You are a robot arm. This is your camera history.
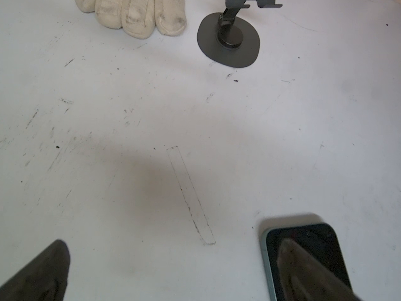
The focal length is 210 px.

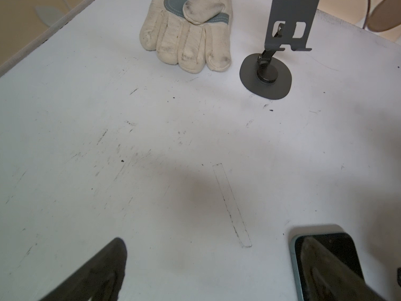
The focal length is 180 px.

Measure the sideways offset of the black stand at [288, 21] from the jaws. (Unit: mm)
right: 88

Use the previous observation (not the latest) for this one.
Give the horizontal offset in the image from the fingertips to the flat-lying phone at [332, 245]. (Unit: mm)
right: 146

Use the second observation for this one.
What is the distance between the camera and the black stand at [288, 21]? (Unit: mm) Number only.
210

